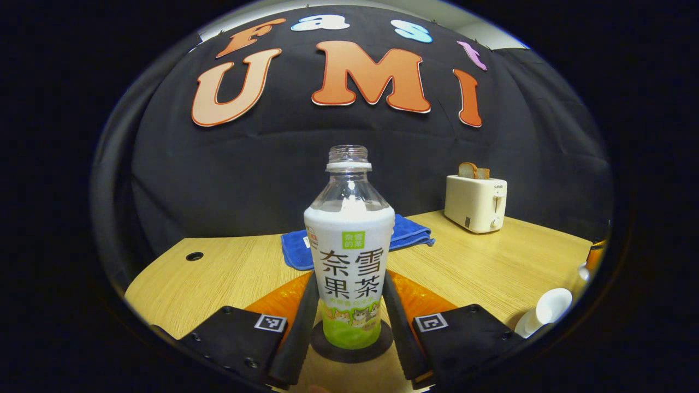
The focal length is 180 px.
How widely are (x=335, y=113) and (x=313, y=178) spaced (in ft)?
0.722

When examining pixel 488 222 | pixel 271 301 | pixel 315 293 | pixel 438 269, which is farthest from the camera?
pixel 488 222

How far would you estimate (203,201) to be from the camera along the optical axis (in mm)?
402

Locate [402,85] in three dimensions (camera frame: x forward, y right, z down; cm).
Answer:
(44.3, 17.4, -42.9)

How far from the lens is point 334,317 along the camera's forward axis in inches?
4.55

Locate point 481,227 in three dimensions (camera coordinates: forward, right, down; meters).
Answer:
(0.377, 0.365, 0.088)

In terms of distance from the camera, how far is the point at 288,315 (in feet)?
0.253

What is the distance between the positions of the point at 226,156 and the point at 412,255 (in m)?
0.564

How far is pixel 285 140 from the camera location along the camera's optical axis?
16.87 inches

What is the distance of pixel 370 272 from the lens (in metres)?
0.105

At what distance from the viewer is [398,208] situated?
1.864 ft

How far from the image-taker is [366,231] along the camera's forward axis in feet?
0.317

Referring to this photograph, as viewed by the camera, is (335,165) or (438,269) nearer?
(335,165)

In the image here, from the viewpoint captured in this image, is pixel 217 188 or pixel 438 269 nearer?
pixel 438 269

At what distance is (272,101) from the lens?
0.385m

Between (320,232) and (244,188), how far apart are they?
444 mm

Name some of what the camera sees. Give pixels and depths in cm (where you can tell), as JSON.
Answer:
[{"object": "toaster", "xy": [475, 203], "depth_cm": 39.3}, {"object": "folded blue towel", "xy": [408, 233], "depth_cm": 39.0}, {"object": "dark coaster", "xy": [351, 355]}, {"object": "water bottle", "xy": [349, 256]}]

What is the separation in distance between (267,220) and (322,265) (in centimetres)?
43.1
